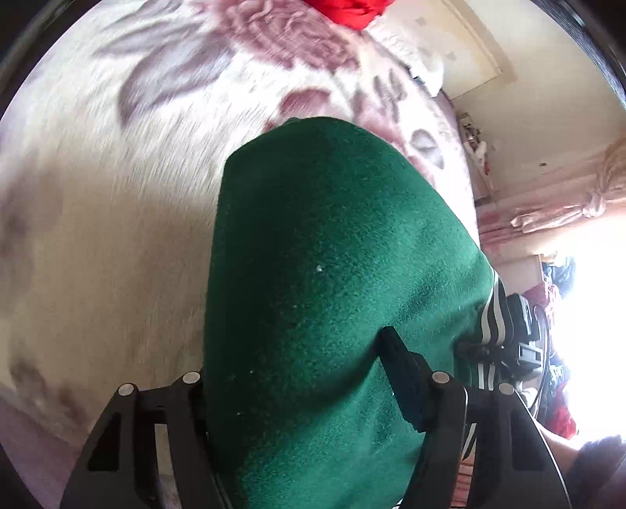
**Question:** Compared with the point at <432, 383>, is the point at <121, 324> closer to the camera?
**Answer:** no

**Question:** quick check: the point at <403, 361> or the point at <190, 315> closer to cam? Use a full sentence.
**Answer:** In the comparison between the point at <403, 361> and the point at <190, 315>, the closer to the camera is the point at <403, 361>.

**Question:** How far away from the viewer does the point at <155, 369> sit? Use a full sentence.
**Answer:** From the viewpoint of this photo, the point at <155, 369> is 145 mm away.

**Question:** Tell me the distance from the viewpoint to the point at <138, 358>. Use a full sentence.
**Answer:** The z-distance from the camera to the point at <138, 358> is 138 mm.

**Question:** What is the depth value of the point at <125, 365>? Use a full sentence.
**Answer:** The point at <125, 365> appears at a camera distance of 130 mm.

